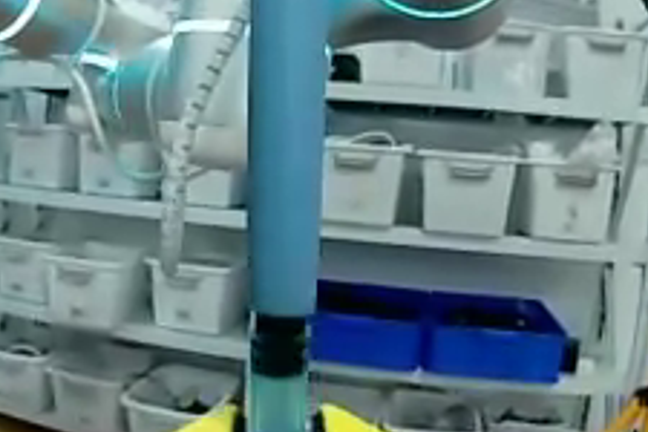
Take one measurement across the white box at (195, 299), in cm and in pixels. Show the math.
True size ~ 24.1 cm
Opposite edges: (195, 260), (195, 332)
Size in the image = 332 - 260 = 72 px
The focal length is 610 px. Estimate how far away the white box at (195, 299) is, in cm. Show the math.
Distance = focal length * true size / size in the image = 610 * 24.1 / 72 = 204.2 cm
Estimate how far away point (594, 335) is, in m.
2.105
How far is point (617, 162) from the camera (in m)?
1.501
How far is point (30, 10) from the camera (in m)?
0.528
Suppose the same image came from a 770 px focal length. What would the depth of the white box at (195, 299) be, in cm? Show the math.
Distance = focal length * true size / size in the image = 770 * 24.1 / 72 = 257.7 cm
